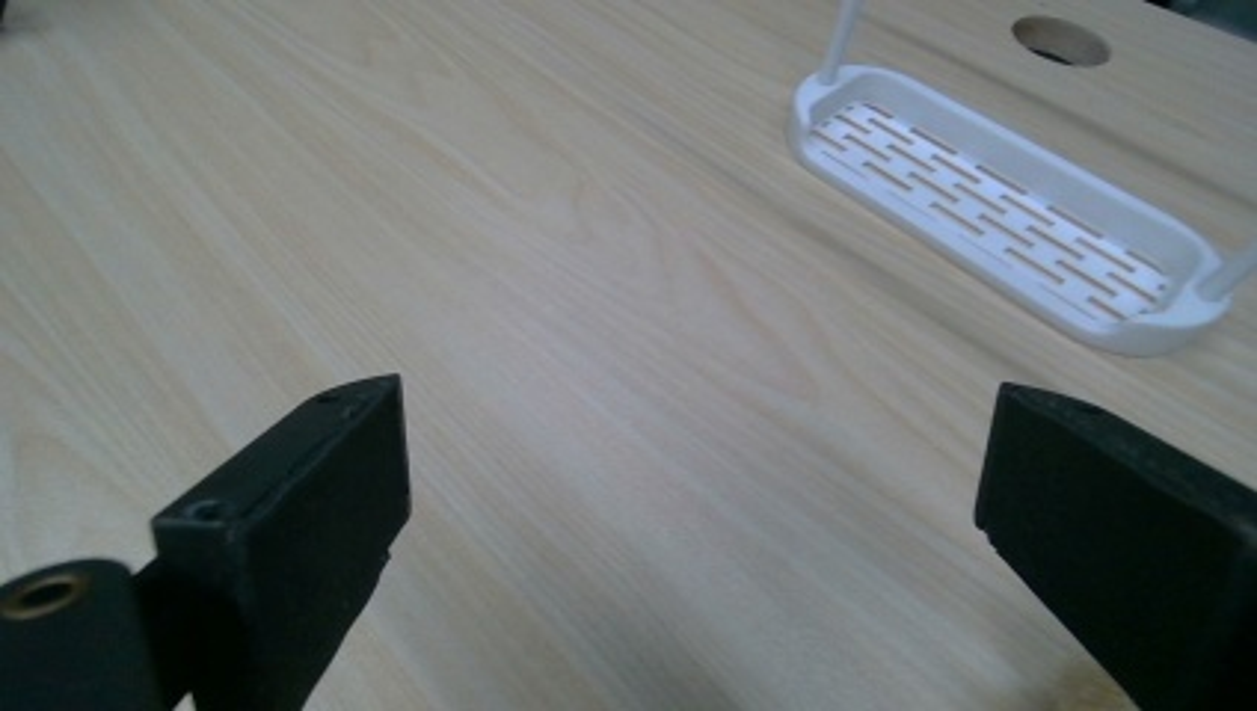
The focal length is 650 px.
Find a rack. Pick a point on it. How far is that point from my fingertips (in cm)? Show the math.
Where the fingertips would meet: at (678, 392), depth ≈ 11.2 cm
Rack: at (1009, 208), depth ≈ 25.0 cm
Ahead = object depth - fingertip depth = 25.0 - 11.2 = 13.8 cm
Right of the fingertips ≈ 14.0 cm
Down from the fingertips ≈ -6.4 cm
Total distance = √(ahead² + right² + down²) = √(13.8² + 14.0² + (-6.4)²) = 20.7 cm
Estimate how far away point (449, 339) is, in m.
0.201
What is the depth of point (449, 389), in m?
0.190
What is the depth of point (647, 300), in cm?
21.5
